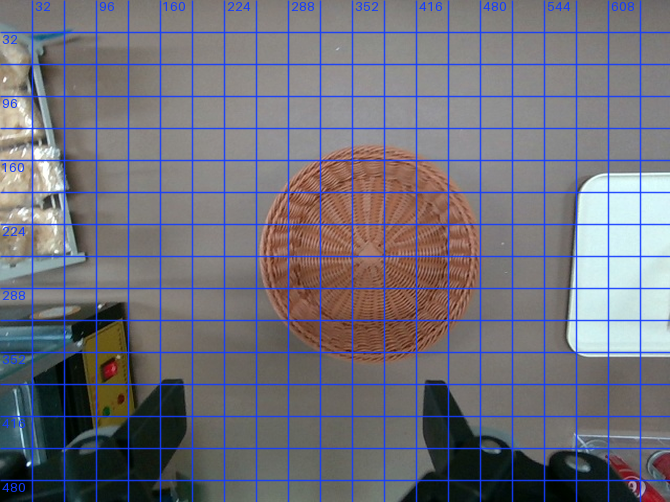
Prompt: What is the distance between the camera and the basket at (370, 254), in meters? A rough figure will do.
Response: It's 0.59m away.

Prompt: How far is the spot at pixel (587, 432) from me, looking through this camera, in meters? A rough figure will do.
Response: It's about 0.62m away.

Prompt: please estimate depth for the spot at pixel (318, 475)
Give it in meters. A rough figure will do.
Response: The depth is 0.66m.

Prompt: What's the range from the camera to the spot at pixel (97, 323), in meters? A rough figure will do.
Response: 0.56m or so.

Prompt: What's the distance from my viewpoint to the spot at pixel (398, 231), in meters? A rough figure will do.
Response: Close to 0.58m.

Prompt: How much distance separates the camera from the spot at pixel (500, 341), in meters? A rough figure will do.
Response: 0.61m or so.

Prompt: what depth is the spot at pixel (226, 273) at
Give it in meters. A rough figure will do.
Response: Looks like 0.61m.

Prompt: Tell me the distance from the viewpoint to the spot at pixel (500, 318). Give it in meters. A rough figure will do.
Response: It's roughly 0.60m from the lens.

